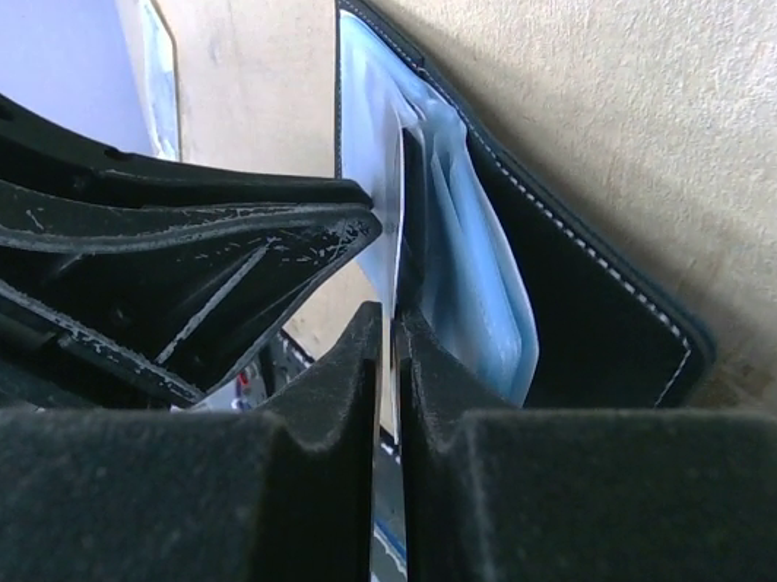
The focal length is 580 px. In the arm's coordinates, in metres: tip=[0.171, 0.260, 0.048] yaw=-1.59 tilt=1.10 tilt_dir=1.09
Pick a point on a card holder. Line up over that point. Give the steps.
Card holder: at (621, 343)
Where the gripper would land: (442, 295)
Gap right in the image ≈ 0.046 m
Gap up in the image ≈ 0.008 m (as if seen from straight overhead; perspective puts the point's pixel below the landing spot)
Image right, in the arm's axes = (cos(yaw), sin(yaw)) = (cos(-1.59), sin(-1.59)) = (-0.019, -1.000)
Image up, in the arm's axes = (-sin(yaw), cos(yaw)) = (1.000, -0.019)
Move = gap right × image right + gap up × image up = 0.046 × (-0.019, -1.000) + 0.008 × (1.000, -0.019) = (0.007, -0.046) m
New position = tip + move = (0.171, 0.260) + (0.007, -0.046) = (0.178, 0.214) m
Distance to move = √(0.007² + (-0.046)²) = 0.047 m
Already lined up (within 0.02 m)? 0.047 ≥ 0.02, so no
